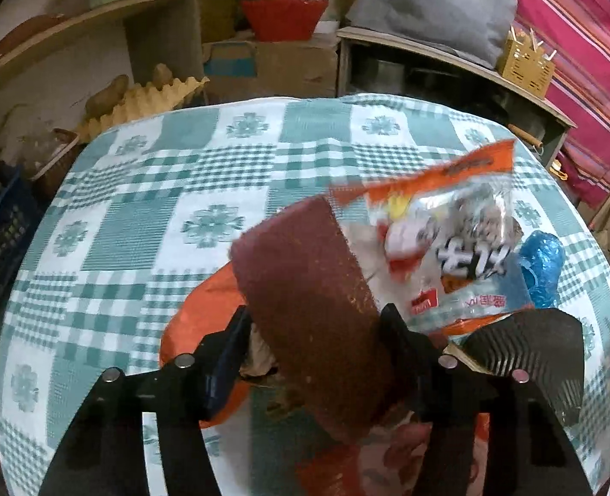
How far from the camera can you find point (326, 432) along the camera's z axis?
0.115m

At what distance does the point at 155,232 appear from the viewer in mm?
192

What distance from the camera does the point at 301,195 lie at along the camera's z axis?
0.718 ft

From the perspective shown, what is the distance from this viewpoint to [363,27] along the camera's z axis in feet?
2.077

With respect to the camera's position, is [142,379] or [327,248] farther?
[327,248]

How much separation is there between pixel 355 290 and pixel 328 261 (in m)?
0.015

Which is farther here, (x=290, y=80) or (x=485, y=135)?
(x=290, y=80)

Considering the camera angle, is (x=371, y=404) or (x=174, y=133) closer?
(x=371, y=404)

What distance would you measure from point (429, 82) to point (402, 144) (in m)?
0.809

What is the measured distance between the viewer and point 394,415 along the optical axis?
89mm

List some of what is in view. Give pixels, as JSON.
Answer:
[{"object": "blue crinkled plastic bag", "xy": [542, 272]}, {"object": "black ribbed pouch", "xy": [525, 358]}, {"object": "orange crumpled plastic wrapper", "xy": [195, 315]}]

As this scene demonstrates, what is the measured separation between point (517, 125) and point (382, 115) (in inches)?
29.39

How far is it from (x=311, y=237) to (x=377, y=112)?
29.2cm

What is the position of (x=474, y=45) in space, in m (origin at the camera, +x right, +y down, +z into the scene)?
(0.483, -0.585, 0.471)

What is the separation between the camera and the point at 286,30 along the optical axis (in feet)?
1.678

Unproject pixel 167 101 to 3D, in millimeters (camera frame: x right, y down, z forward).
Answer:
(-316, -330, 476)

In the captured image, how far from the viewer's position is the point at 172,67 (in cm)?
53.6

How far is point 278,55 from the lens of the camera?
509mm
